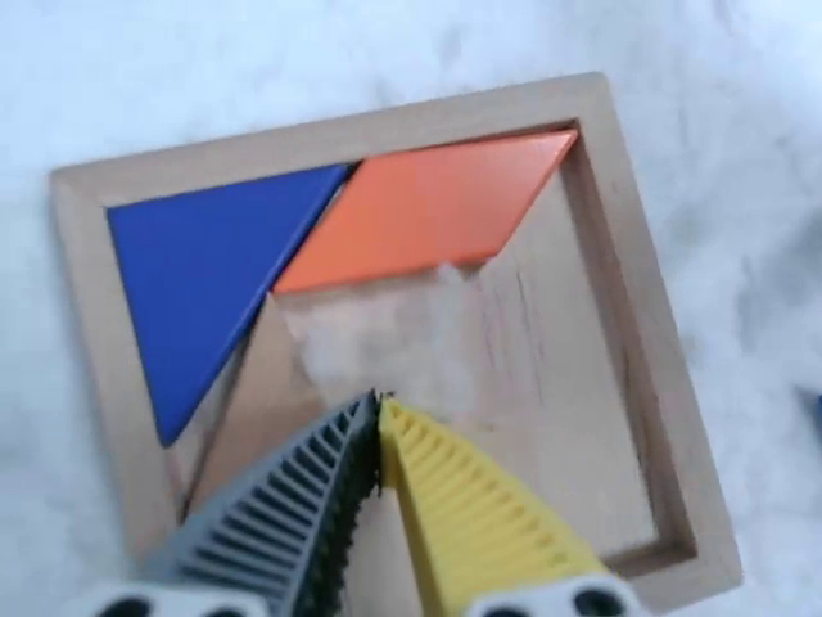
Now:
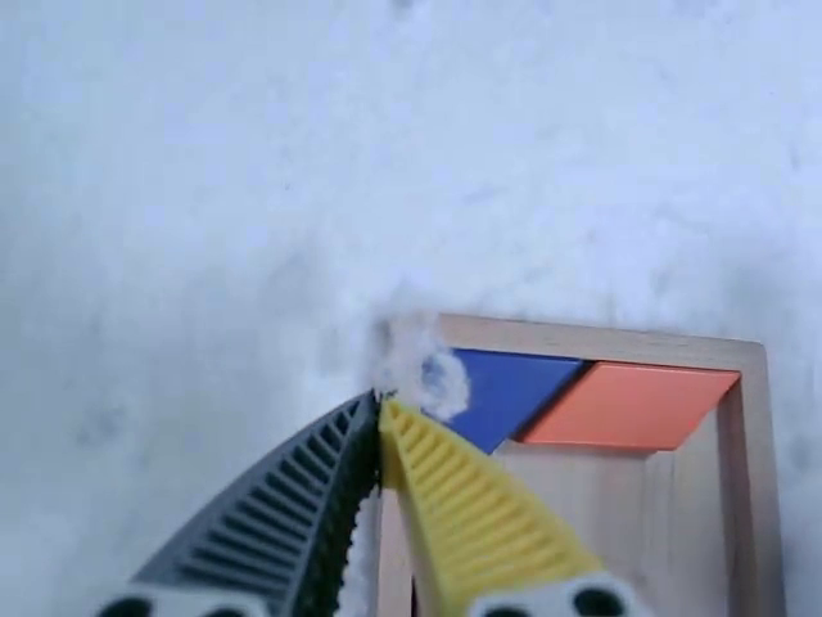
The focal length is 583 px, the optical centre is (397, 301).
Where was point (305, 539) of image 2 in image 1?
on the gripper
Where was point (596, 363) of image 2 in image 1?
[365, 162]
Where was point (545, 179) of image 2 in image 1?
out of view
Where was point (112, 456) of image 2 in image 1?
out of view
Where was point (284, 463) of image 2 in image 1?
on the gripper
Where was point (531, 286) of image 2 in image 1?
[257, 86]
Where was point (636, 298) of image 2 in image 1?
[414, 62]
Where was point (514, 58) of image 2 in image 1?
out of view
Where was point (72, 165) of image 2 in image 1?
out of view
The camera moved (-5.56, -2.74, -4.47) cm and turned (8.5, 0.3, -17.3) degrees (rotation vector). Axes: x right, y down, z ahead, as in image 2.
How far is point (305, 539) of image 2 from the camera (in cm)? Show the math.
Match in image 1: it moves with the camera, so can't triangulate
Depth by eye: about 8.8 cm
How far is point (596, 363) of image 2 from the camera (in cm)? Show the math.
Match in image 1: (365, 162)
Lens distortion: small
Without the rotation = (365, 162) rotated by (-8.5, -0.3, 17.3) degrees = (392, 246)
Shift in x = 392 - 596 = -204 px
Pixels from centre = 392 - 397 = -5 px
Depth = (focal length * move right - pixels from centre * move ahead) / shift = (583 * (-5.56) - (-5) * (-4.47)) / (-204) = (-3241.48 - 22.35) / (-204) = -3263.83 / (-204) = 16.0 cm
